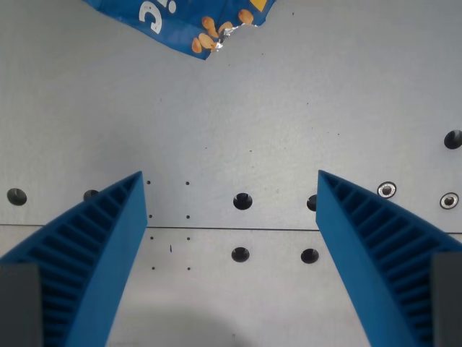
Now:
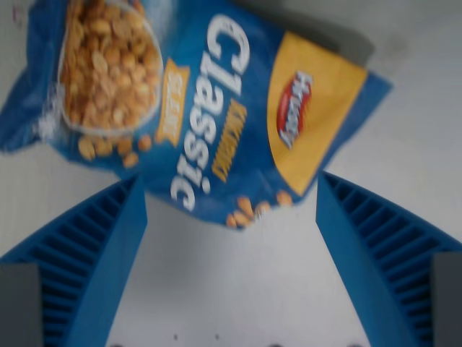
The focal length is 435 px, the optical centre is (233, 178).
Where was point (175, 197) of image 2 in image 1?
[143, 22]
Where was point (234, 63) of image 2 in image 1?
out of view
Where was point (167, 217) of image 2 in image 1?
[138, 54]
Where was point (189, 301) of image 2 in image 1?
[161, 146]
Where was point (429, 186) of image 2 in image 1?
[387, 23]
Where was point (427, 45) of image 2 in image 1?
out of view
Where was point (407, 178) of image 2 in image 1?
[366, 15]
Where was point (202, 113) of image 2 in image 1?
out of view
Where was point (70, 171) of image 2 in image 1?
[45, 0]
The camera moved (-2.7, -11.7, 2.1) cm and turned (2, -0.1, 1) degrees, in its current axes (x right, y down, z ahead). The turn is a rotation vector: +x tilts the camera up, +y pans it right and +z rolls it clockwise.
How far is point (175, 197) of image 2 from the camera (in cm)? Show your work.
Match in image 1: (143, 22)
Lens distortion: small
Corrected for the turn = (143, 22) rotated by (-2, 0.1, -1) degrees = (142, 41)
Parallax in y = 41 - 197 = -156 px
Pixels from centre = 41 - 178 = -137 px
Depth = (focal length * move down - pixels from centre * move ahead) / parallax = (435 * (-11.7) - (-137) * 2.1) / (-156) = (-5089.5 - (-287.7)) / (-156) = -4801.8 / (-156) = 30.8 cm
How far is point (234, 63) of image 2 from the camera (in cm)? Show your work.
Match in image 1: out of view, so can't triangulate
Estimated depth: about 27.4 cm
